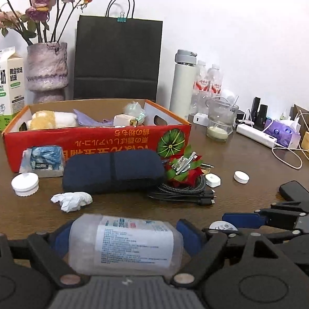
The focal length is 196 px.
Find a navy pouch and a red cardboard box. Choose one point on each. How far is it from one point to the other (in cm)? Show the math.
Navy pouch: pixel (113, 170), depth: about 25.6 cm
Red cardboard box: pixel (99, 145), depth: about 30.9 cm
Gap across the image: about 5.1 cm
Depth gap = 30.9 - 25.6 = 5.3 cm
Distance = sqrt(gap across the image^2 + depth gap^2) = sqrt(5.1^2 + 5.3^2) = 7.4 cm
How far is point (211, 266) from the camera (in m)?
0.067
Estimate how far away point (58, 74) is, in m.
0.487
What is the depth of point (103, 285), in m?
0.056
